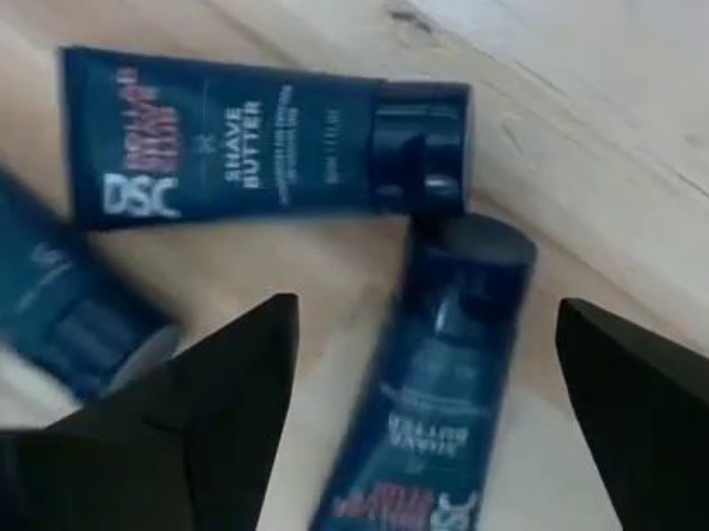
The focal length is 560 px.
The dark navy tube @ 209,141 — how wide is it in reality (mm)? About 32 mm across.
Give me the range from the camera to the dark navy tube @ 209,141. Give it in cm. Maybe 12.3 cm.
